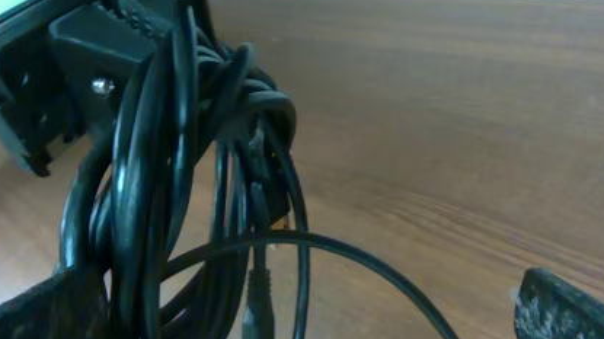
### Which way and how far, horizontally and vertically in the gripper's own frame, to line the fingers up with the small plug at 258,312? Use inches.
Left 0.9 inches / down 3.2 inches.

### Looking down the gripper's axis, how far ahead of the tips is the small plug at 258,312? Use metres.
0.070 metres.

